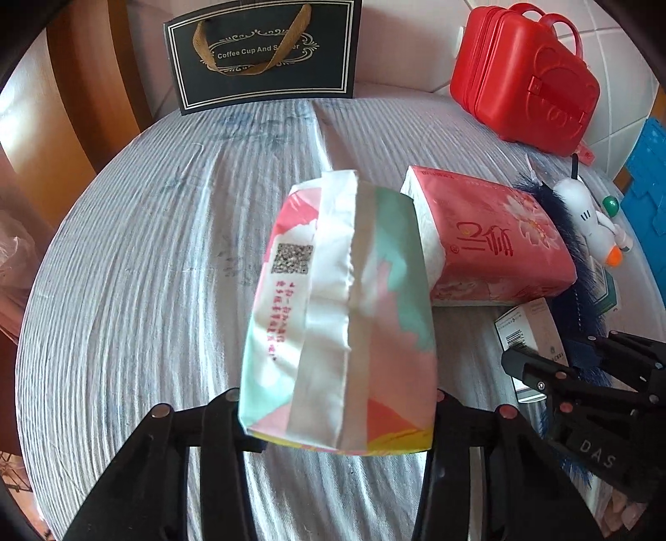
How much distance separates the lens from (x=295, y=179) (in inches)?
8.16

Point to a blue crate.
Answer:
(649, 187)

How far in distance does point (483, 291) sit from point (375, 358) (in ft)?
0.331

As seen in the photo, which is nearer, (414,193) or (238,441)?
(238,441)

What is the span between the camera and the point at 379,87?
0.363 metres

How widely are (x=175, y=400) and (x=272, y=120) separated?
31.0cm

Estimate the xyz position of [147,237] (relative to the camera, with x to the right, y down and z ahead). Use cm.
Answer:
(-15.4, -3.6, 17.2)

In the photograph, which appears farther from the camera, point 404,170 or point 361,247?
point 404,170

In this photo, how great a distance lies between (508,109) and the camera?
0.236m

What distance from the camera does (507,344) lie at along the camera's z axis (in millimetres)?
136

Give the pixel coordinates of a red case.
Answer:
(523, 79)

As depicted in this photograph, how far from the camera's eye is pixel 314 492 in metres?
0.098

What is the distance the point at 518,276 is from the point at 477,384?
0.223ft

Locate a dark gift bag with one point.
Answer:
(262, 53)

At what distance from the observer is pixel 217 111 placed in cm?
28.9

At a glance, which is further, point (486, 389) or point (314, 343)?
point (486, 389)

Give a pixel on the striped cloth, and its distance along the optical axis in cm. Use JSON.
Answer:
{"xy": [145, 249], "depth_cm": 16.6}

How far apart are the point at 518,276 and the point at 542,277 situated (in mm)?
23

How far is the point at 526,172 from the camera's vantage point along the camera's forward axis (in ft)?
0.858

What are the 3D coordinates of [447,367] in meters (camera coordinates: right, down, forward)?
(0.068, 0.051, 0.133)

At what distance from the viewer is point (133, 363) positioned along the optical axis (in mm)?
123
